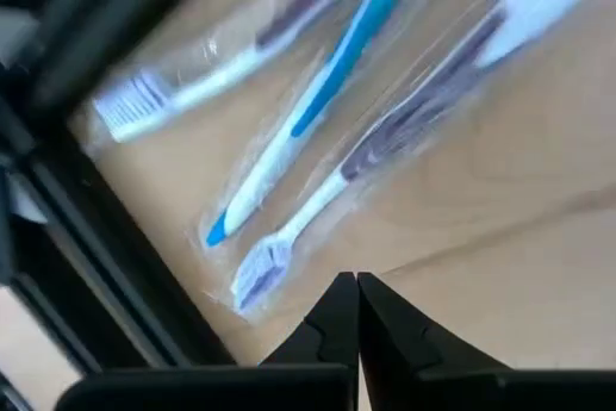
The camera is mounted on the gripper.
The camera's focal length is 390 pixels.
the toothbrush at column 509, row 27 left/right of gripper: right
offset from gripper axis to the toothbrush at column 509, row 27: right: 40 millimetres and up: 68 millimetres
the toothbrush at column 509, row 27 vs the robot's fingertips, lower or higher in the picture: higher
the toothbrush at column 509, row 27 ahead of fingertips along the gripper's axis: 15 millimetres
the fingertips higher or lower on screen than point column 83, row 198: lower
